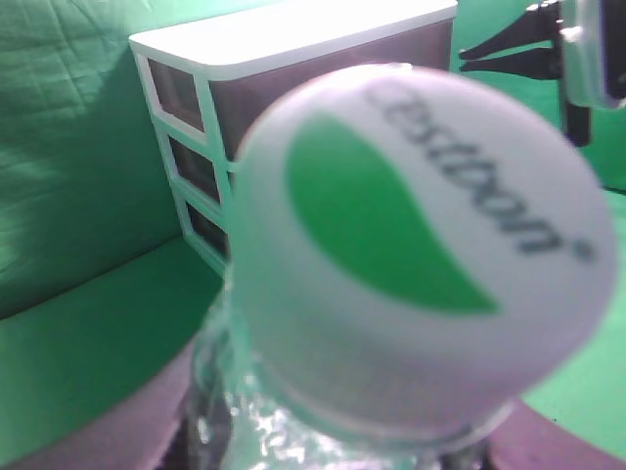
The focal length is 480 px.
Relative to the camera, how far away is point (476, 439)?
0.068 metres

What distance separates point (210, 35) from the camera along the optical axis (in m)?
0.555

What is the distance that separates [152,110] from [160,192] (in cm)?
12.7

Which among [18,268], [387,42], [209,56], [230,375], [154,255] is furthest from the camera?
[154,255]

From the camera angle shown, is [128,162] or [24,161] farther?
[128,162]

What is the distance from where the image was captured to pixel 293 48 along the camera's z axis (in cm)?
47.0

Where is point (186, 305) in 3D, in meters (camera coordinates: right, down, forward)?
(-0.160, 0.109, 0.608)

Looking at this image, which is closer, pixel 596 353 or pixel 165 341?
pixel 596 353

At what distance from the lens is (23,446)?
456 millimetres

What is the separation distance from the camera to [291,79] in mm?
482

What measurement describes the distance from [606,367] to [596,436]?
0.084 metres

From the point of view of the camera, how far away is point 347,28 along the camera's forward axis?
0.521 meters

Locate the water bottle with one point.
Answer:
[411, 246]

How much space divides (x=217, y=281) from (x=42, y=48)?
0.340m

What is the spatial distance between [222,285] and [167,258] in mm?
113

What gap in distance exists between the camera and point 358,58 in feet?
1.714

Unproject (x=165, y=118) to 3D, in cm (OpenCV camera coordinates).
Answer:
(-18.5, -12.4, 60.6)

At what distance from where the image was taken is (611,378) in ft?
1.520
